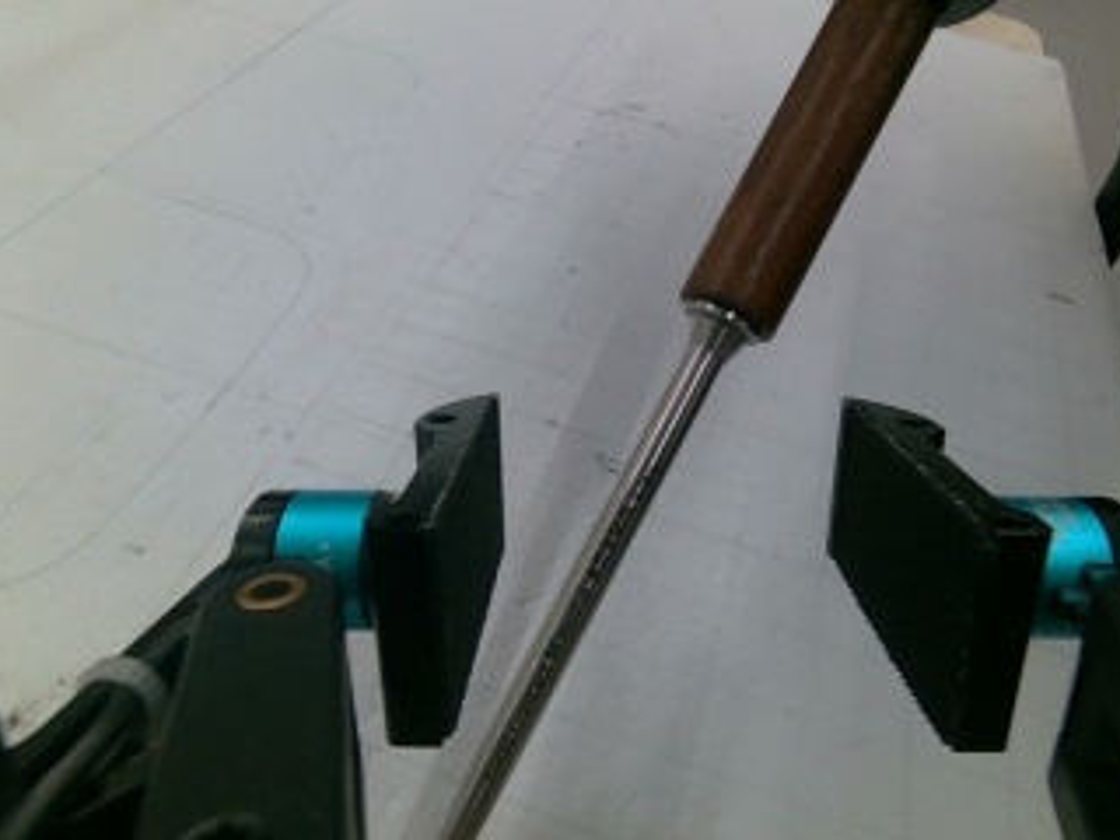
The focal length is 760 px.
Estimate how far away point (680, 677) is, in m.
0.179
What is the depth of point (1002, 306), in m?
0.286
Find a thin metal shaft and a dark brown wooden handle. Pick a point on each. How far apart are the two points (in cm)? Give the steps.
Thin metal shaft: pixel (722, 330), depth ~ 11.2 cm
Dark brown wooden handle: pixel (810, 159), depth ~ 11.9 cm
Gap in the image plane ~ 3.2 cm
Depth gap = 11.9 - 11.2 = 0.7 cm
Distance = sqrt(gap in the image plane**2 + depth gap**2) = sqrt(3.2**2 + 0.7**2) = 3.3 cm
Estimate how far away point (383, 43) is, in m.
0.358
